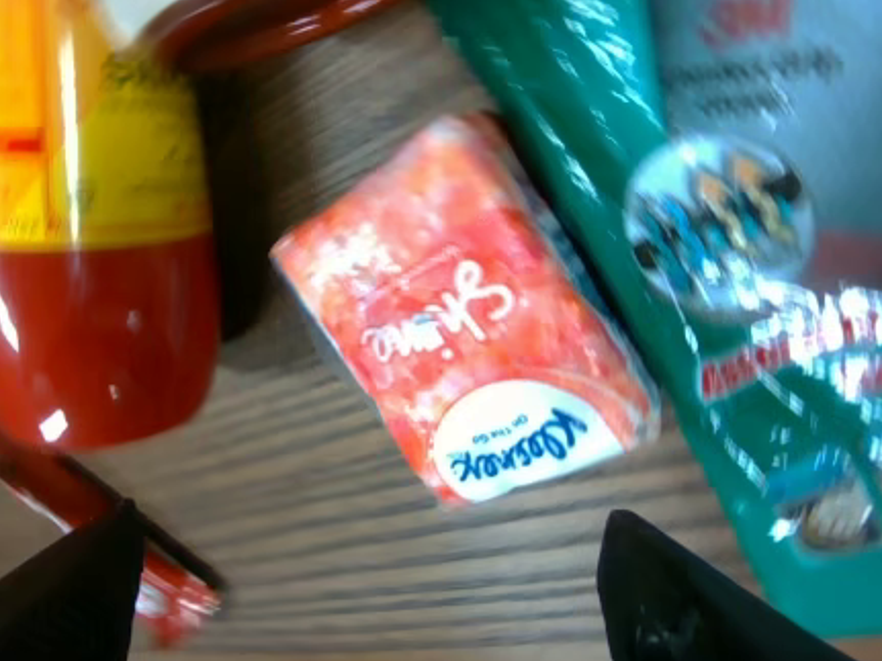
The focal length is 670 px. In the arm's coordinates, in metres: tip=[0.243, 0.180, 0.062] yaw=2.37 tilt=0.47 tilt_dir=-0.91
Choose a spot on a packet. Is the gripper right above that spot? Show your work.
Packet: pixel (492, 363)
Going straight down, the gripper lands at: (475, 395)
Gap right in the image ≈ 0.003 m
Gap up in the image ≈ 0.007 m
Image right, in the arm's axes = (cos(yaw), sin(yaw)) = (cos(2.37), sin(2.37)) = (-0.717, 0.697)
Image up, in the arm's axes = (-sin(yaw), cos(yaw)) = (-0.697, -0.717)
Move = gap right × image right + gap up × image up = 0.003 × (-0.717, 0.697) + 0.007 × (-0.697, -0.717) = (-0.007, -0.003) m
Goal = tip + move = (0.243, 0.180) + (-0.007, -0.003) = (0.236, 0.177) m
Length of the move = √((-0.007)² + (-0.003)²) = 0.008 m
Lined up (within 0.02 m)? 0.008 < 0.02, so yes
